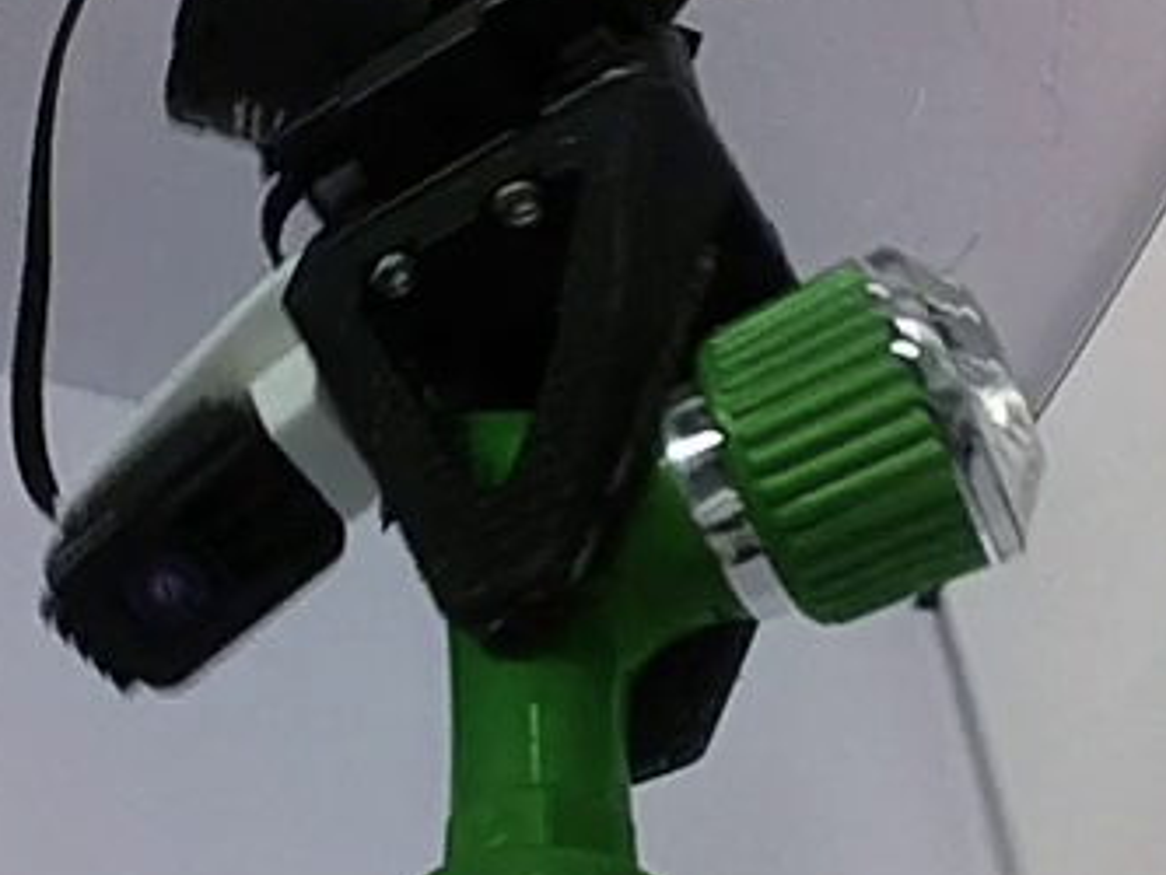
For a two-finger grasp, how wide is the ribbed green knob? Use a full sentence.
The ribbed green knob has a width of 2.2 centimeters.
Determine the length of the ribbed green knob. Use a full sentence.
Taking its longest dimension, the ribbed green knob measures about 3.6 centimeters.
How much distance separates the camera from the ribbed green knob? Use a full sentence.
The ribbed green knob sits 12.3 centimeters from the camera.
